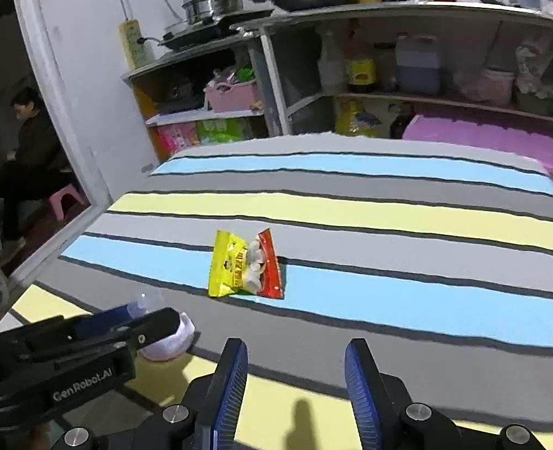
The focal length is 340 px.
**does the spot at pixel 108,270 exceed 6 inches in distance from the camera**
Yes.

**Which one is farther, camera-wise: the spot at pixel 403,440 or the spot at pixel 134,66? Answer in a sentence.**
The spot at pixel 134,66, it's more distant.

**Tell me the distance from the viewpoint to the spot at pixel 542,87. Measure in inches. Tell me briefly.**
Looks like 29.4 inches.

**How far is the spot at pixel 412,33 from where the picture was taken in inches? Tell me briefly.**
Depth: 38.9 inches.

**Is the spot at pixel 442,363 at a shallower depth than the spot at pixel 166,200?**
Yes.

